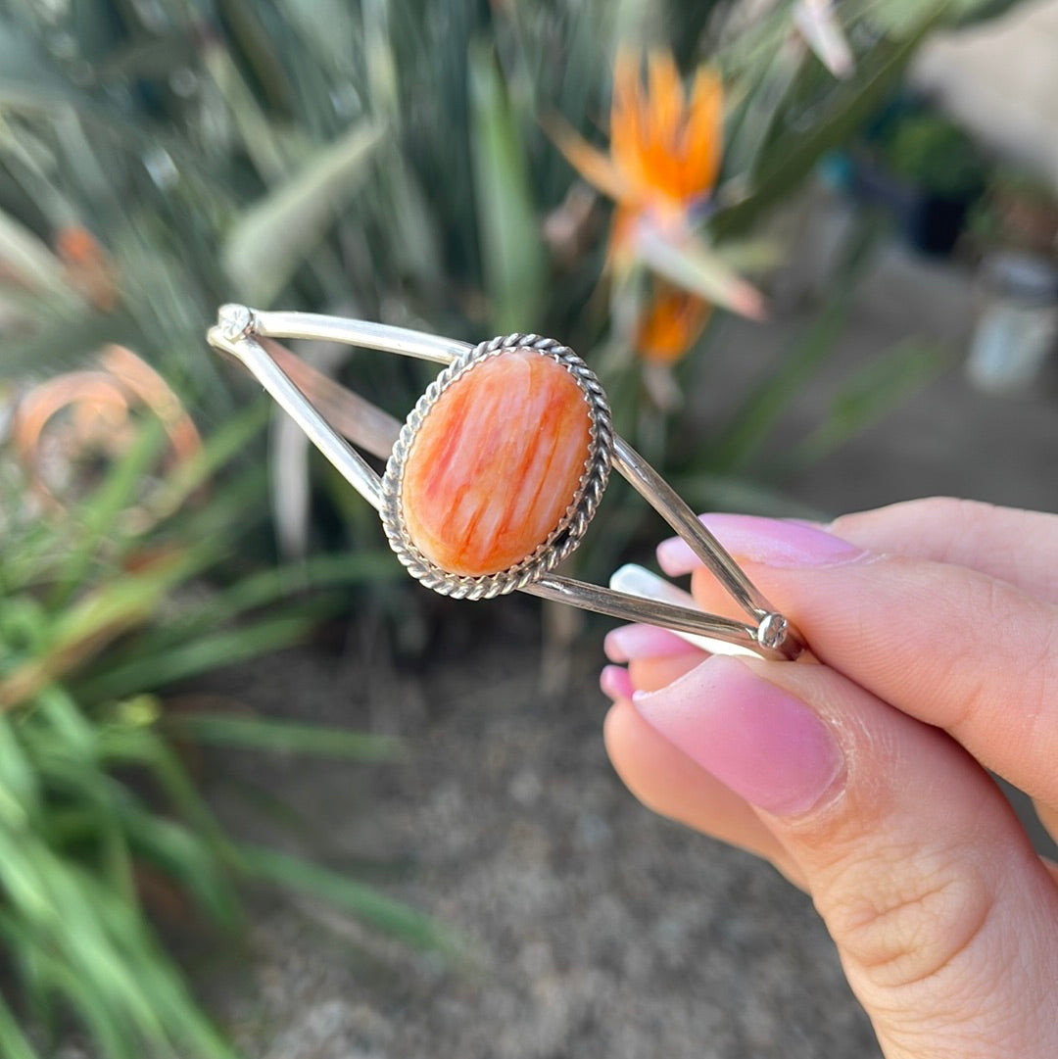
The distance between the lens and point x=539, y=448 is 5 in.
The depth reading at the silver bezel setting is 5 in.
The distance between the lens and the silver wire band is 5 in.
